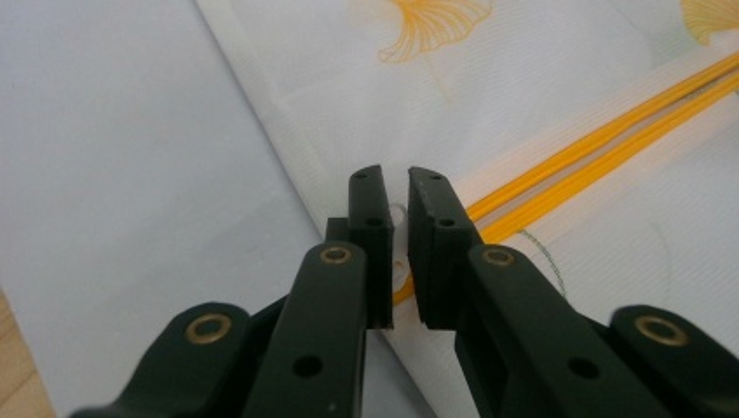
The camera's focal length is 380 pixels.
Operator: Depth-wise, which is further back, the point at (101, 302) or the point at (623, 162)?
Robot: The point at (623, 162).
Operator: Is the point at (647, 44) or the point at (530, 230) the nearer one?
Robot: The point at (530, 230).
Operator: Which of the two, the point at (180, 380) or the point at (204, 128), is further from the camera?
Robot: The point at (204, 128).
